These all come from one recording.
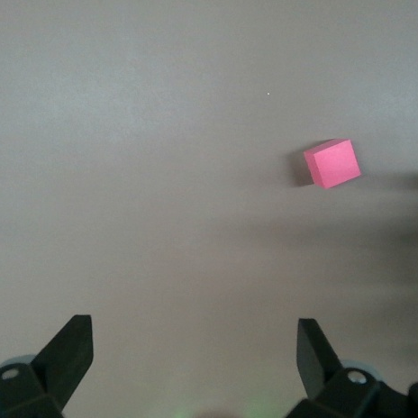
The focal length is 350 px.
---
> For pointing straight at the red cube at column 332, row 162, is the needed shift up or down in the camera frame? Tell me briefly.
Up from the camera's view.
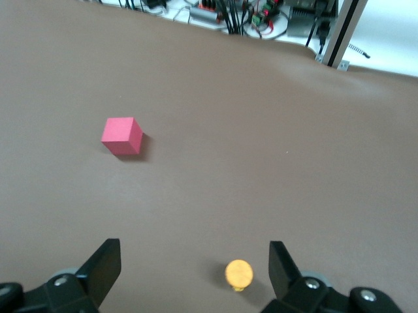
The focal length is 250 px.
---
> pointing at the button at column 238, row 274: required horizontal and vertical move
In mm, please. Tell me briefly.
Approximately 49 mm right and 119 mm down.
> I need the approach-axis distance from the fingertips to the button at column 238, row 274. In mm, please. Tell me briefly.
Still 185 mm.
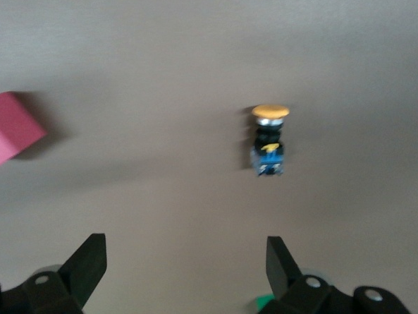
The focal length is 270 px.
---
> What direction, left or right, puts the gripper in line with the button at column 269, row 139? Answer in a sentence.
For the button at column 269, row 139, it's right.
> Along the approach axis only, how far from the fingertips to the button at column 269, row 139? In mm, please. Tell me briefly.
Roughly 145 mm ahead of the tips.
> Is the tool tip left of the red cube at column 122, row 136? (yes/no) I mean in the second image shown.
No.
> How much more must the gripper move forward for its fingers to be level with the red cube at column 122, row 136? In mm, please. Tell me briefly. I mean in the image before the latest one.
Roughly 355 mm.
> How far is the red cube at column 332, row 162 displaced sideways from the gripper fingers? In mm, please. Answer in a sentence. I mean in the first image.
It's 187 mm right.
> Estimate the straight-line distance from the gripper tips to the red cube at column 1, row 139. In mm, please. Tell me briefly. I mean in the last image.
Approximately 213 mm.
